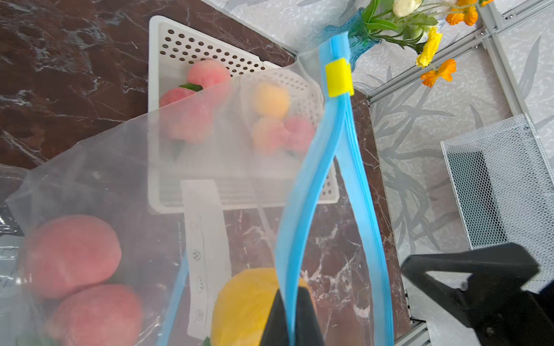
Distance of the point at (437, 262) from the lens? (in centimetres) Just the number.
15.1
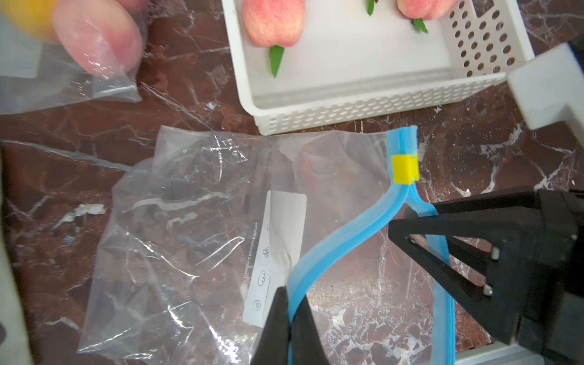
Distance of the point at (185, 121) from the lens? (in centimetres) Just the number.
26.5
